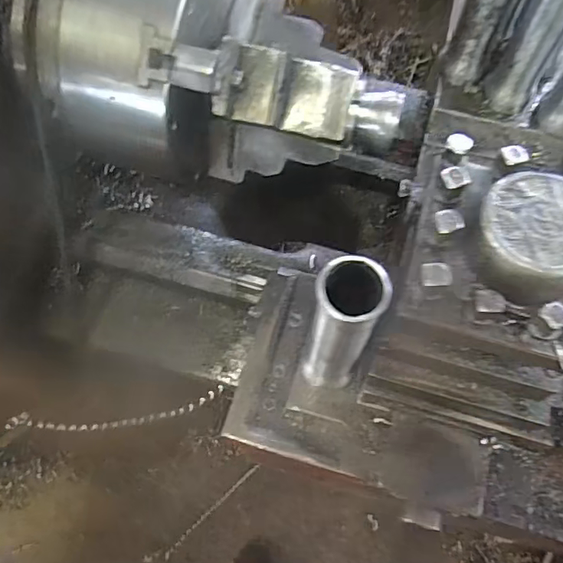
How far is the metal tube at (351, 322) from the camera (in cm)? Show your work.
Edges: (360, 255), (335, 388)
Actual size ~ 11.8 cm
Apparent size = sqrt((360 - 335)**2 + (388 - 255)**2) = 135 px
Focal length ~ 510 px
Depth = focal length * actual size / apparent size = 510 * 11.8 / 135 = 44.6 cm
